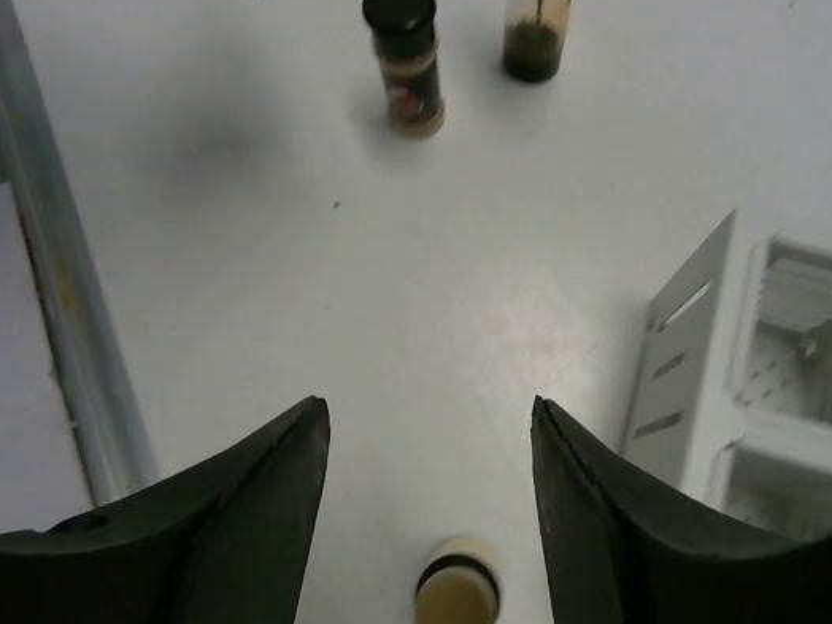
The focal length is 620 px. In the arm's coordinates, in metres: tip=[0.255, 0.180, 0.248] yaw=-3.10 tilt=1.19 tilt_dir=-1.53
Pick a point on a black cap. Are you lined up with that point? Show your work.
Black cap: at (400, 5)
Going straight down, the gripper lands at: (450, 487)
Offset right in the picture ≈ -0.026 m
Offset up in the picture ≈ 0.246 m
Picture right, in the arm's axes = (cos(yaw), sin(yaw)) = (cos(-3.10), sin(-3.10)) = (-0.999, -0.042)
Picture up, in the arm's axes = (-sin(yaw), cos(yaw)) = (0.042, -0.999)
Move = offset right · picture right + offset up · picture up = -0.026 · (-0.999, -0.042) + 0.246 · (0.042, -0.999) = (0.036, -0.245) m
New position = tip + move = (0.255, 0.180) + (0.036, -0.245) = (0.291, -0.065) m
Distance to move = √(0.036² + (-0.245)²) = 0.248 m
Lined up (within 0.02 m)? 0.248 ≥ 0.02, so no
